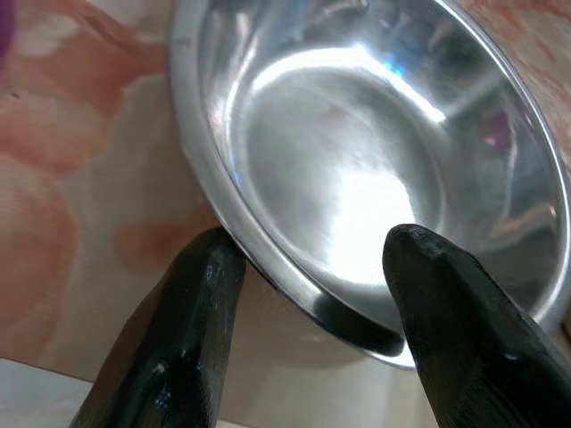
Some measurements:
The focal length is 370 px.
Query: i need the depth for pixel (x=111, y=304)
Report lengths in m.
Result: ~0.106 metres
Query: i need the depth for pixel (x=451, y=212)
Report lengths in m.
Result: ~0.176 metres
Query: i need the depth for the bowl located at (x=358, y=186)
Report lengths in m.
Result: ~0.160 metres
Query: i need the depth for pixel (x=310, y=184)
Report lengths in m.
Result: ~0.150 metres
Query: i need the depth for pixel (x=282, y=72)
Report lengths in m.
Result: ~0.160 metres
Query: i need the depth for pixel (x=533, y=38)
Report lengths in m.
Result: ~0.347 metres
